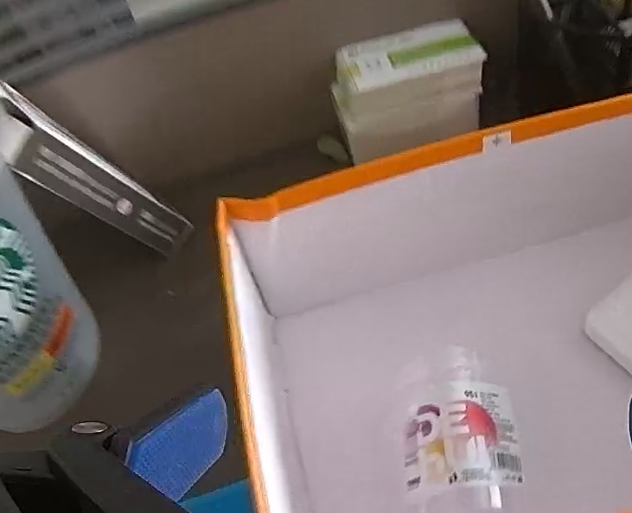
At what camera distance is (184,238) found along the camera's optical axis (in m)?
0.450

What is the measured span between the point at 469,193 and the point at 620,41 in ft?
0.470

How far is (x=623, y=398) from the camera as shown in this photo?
0.999ft

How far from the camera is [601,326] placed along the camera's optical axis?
31.8 centimetres

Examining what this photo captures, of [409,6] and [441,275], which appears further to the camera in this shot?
[409,6]

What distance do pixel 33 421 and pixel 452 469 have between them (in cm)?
26.6

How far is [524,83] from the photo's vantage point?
0.440 meters

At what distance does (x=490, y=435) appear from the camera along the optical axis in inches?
10.44

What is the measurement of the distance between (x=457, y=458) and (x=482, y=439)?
1.4 cm

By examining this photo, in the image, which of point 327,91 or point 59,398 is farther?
point 327,91

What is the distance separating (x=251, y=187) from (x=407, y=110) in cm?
12.7

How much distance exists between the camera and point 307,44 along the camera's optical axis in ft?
1.412

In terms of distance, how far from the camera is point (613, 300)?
0.323 metres

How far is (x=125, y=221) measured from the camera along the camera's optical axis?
403 millimetres

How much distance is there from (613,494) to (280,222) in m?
0.213

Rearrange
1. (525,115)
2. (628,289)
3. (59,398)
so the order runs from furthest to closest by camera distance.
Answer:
1. (525,115)
2. (59,398)
3. (628,289)

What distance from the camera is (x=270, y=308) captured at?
0.381 metres

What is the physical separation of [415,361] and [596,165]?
149mm

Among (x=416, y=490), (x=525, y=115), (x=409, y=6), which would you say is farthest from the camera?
(x=525, y=115)

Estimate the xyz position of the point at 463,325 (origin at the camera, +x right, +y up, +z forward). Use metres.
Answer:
(0.083, -0.039, 0.357)

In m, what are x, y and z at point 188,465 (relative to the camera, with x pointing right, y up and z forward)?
(-0.026, -0.041, 0.122)

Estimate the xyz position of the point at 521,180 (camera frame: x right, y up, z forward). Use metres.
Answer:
(0.109, 0.041, 0.331)
